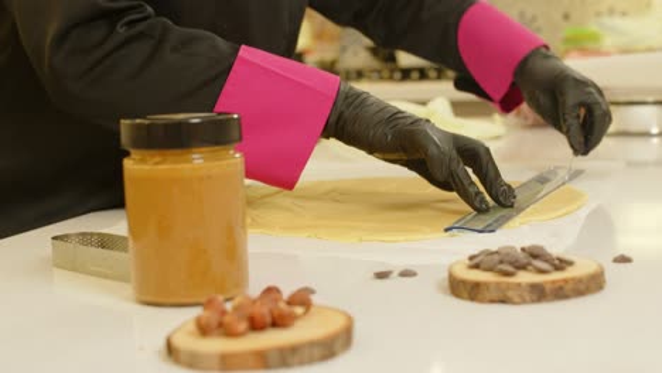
Prompt: camera to the black jar lid distance pls
A) 0.31 meters
B) 0.47 meters
C) 0.71 meters
D) 1.08 meters
Response: D) 1.08 meters

Prompt: Compare the depth of the glass jar and the rolled raw dough; which is closer to the camera?
A) the rolled raw dough
B) the glass jar
Response: B) the glass jar

Prompt: Report the depth value at the pink sleeve cuff seen at [277, 113].
A) 1.99 meters
B) 1.39 meters
Response: B) 1.39 meters

Prompt: Report the depth value at the black latex glove seen at [417, 147].
A) 2.70 meters
B) 0.68 meters
C) 1.35 meters
D) 5.39 meters
Response: C) 1.35 meters

